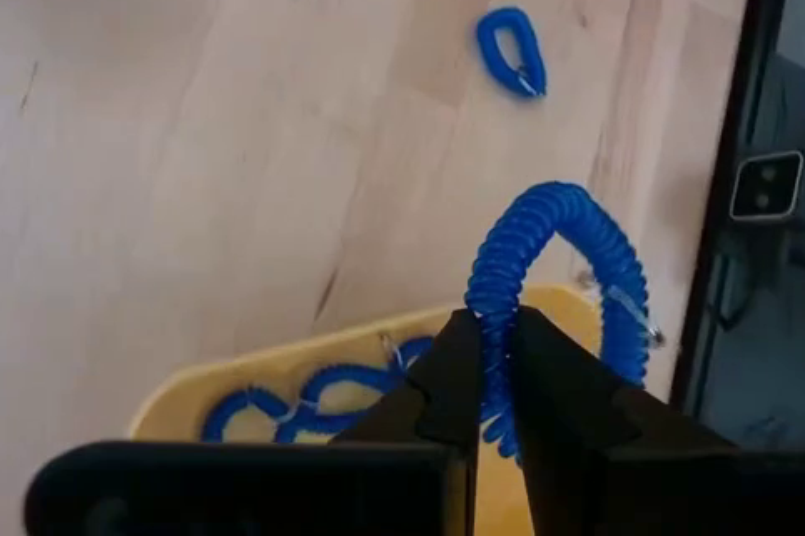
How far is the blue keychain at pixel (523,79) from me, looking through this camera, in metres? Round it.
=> I'd say 0.32 metres.
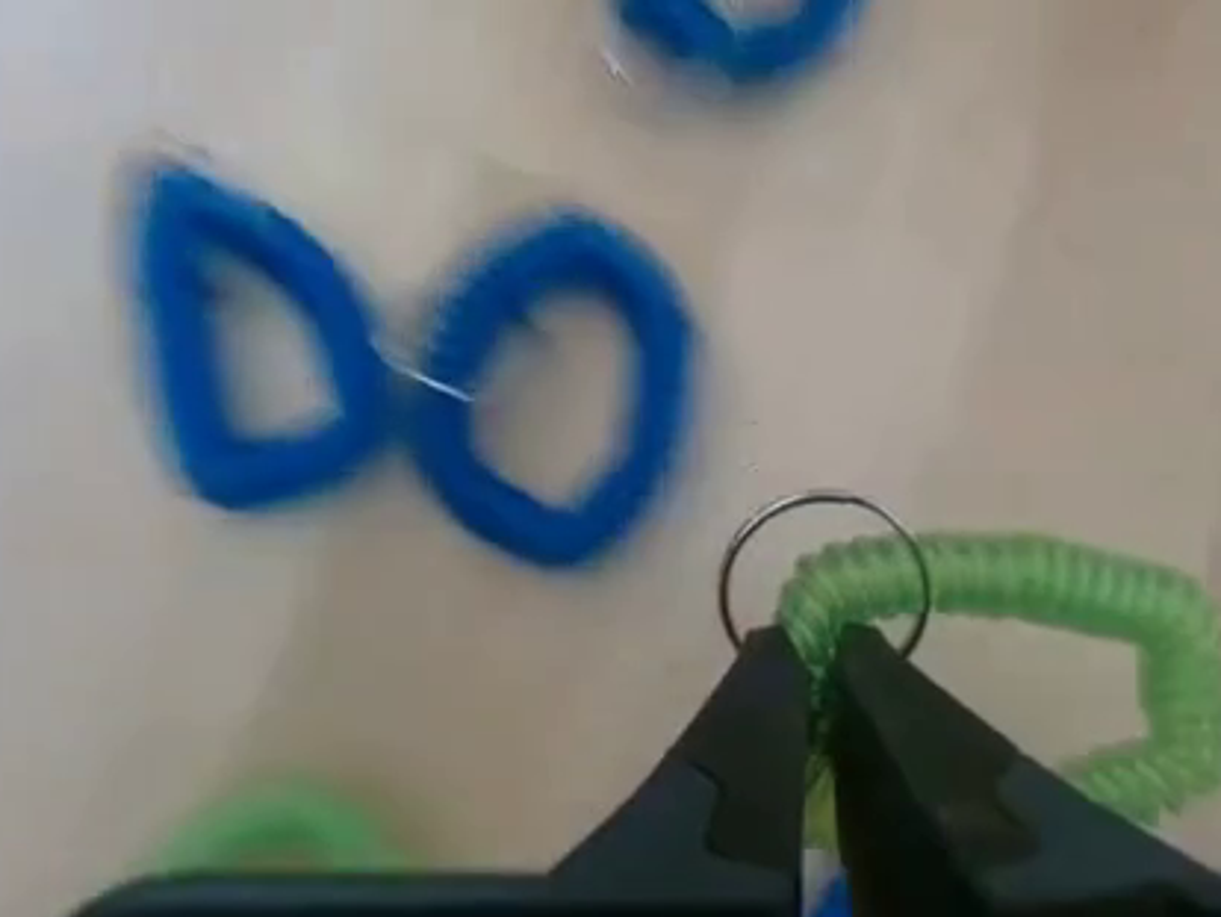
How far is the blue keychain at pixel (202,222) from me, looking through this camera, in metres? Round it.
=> I'd say 0.15 metres.
